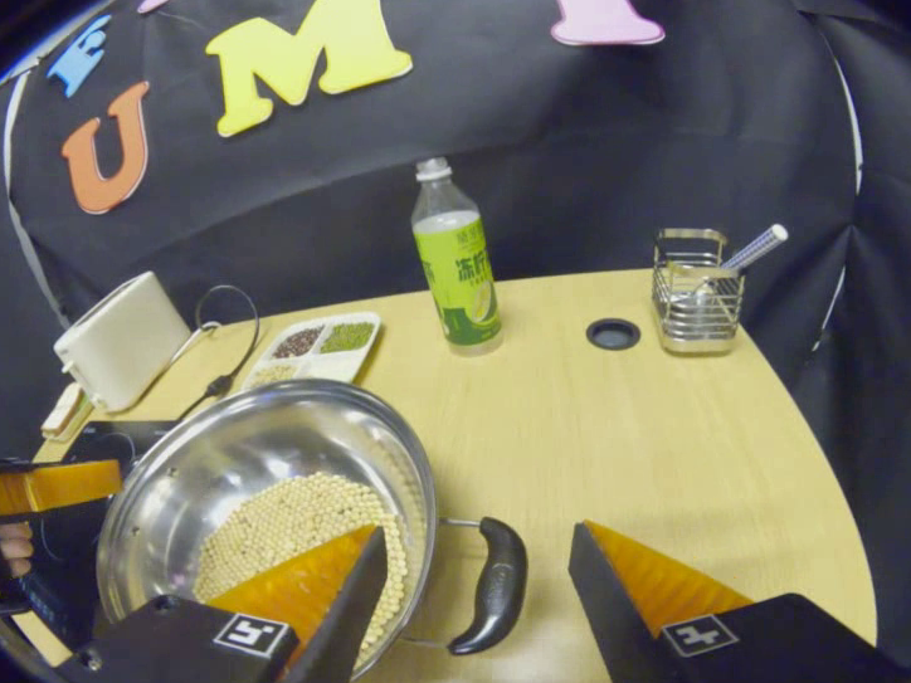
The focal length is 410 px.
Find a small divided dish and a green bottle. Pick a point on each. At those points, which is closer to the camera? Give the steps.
Small divided dish: at (324, 346), depth: about 48.1 cm
Green bottle: at (447, 220), depth: about 33.1 cm
Depths: 33.1 < 48.1
Answer: green bottle
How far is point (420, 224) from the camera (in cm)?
34.1
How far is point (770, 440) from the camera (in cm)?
25.5
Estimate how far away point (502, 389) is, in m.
0.372
